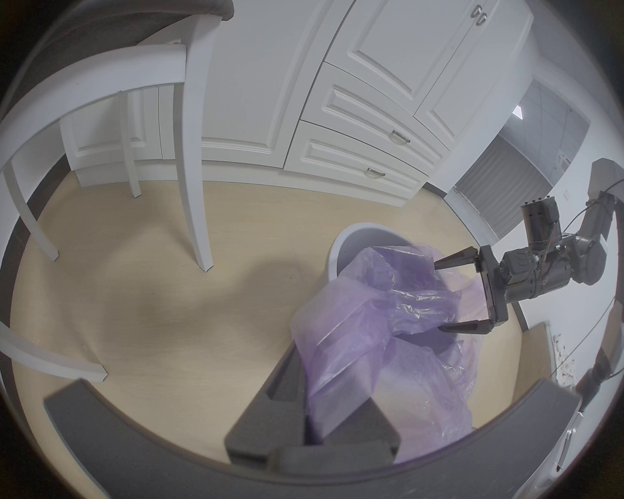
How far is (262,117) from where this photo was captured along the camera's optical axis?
39.0cm

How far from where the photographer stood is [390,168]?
0.673 m

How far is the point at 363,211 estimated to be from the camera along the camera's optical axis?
2.485 feet

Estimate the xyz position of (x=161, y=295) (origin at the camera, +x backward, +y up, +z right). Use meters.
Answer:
(-0.271, -0.095, -0.312)

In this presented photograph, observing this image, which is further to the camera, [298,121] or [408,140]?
[408,140]

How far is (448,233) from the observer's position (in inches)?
45.56

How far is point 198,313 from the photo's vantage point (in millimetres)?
288

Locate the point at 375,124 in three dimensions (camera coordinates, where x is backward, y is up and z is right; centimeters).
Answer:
(-47.9, 43.9, 22.3)

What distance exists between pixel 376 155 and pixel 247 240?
0.585 m

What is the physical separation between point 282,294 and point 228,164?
450 millimetres

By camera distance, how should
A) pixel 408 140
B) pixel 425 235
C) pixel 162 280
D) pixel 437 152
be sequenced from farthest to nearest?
1. pixel 425 235
2. pixel 437 152
3. pixel 408 140
4. pixel 162 280

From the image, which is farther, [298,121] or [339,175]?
[339,175]

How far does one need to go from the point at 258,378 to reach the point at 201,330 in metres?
0.142

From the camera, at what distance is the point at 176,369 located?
0.689ft

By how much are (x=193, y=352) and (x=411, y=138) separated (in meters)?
0.962

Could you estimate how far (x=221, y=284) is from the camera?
34.2 cm

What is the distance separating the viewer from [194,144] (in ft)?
0.481

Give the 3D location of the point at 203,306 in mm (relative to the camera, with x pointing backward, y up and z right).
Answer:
(-299, -116, -220)

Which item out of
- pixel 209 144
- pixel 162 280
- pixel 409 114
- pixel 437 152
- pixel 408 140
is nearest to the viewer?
pixel 162 280

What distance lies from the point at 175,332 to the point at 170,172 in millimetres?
498

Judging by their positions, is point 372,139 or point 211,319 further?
point 372,139

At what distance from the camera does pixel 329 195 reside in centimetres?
73.2

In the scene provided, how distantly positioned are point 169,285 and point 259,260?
219mm
